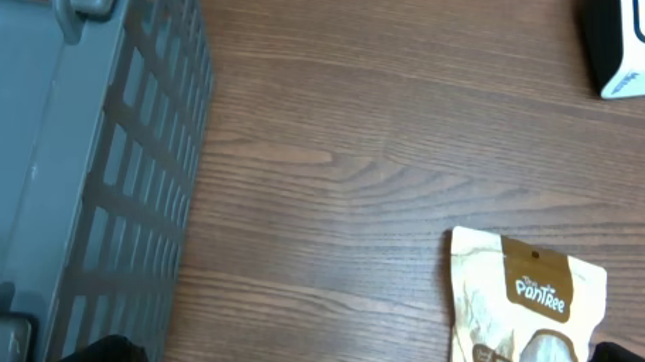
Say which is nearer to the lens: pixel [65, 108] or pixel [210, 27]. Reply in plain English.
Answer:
I'd say pixel [65, 108].
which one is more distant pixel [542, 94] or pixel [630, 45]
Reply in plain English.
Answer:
The farther one is pixel [542, 94].
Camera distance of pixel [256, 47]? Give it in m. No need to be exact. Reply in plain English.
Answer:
Looks like 0.45 m.
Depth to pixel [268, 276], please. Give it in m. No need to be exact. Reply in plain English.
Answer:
I'd estimate 0.39 m.
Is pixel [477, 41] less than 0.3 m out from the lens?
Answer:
No.
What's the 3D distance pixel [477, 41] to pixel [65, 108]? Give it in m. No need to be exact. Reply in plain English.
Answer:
It's about 0.39 m.
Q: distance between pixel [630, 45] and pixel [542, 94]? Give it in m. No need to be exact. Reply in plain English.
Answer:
~0.08 m
